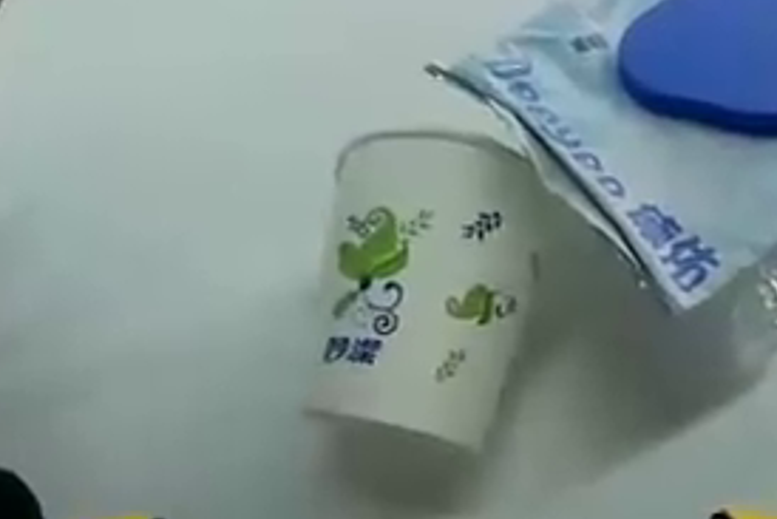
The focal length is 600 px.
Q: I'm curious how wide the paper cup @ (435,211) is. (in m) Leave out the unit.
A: 0.056
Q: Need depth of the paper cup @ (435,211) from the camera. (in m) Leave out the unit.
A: 0.156
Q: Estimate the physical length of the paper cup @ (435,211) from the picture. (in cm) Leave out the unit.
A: 7.9
